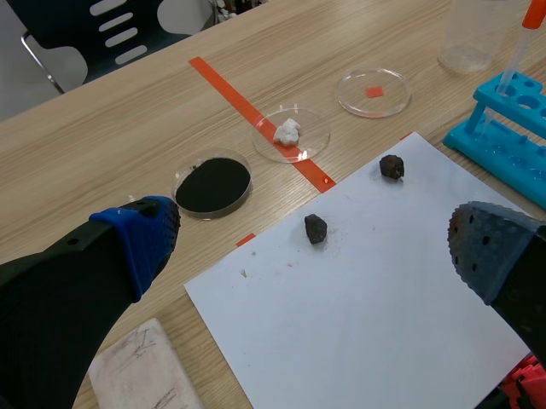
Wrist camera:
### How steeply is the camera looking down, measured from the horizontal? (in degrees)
55°.

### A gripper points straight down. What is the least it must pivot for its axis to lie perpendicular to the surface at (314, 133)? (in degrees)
0°.

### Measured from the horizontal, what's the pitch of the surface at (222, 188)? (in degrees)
3°.

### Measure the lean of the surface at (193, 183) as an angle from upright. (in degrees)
88°.

